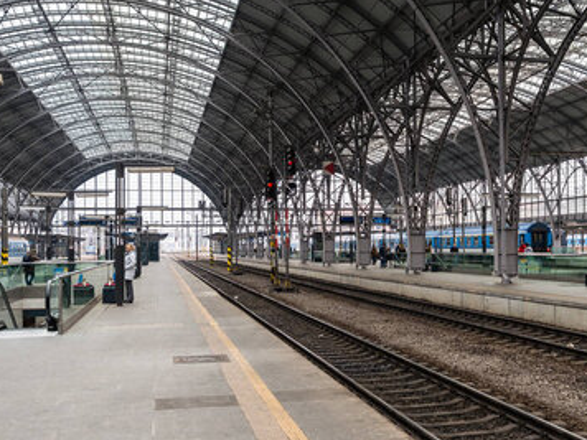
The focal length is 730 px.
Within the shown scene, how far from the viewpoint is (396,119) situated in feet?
128

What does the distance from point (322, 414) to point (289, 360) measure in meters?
4.20

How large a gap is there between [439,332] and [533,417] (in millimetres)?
9950

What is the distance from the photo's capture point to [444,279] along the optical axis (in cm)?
3347

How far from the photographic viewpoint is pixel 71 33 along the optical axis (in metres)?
52.9

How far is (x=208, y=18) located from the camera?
1796 inches

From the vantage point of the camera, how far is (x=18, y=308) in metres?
22.0

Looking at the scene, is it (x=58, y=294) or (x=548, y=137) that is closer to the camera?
(x=58, y=294)

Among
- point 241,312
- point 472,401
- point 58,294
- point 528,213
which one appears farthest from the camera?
point 528,213

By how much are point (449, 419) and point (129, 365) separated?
17.8 feet

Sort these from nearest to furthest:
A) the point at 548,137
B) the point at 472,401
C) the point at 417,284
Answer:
1. the point at 472,401
2. the point at 417,284
3. the point at 548,137

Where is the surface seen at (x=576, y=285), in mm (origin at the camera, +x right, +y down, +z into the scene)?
(10780, 2506, 27658)

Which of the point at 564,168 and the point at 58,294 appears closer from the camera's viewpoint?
the point at 58,294

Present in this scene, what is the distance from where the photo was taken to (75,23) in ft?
164

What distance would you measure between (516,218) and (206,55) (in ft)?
108

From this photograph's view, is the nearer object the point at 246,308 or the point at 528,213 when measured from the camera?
the point at 246,308

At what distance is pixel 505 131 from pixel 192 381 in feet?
63.5

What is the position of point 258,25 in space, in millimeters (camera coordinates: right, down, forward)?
(-2043, -11222, 41490)

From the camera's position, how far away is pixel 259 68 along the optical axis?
4897 cm

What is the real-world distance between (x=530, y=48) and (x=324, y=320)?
106 feet

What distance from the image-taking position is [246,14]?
134ft

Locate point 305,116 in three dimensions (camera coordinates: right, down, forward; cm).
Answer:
(96, -803, 5587)

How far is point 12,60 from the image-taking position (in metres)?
55.9
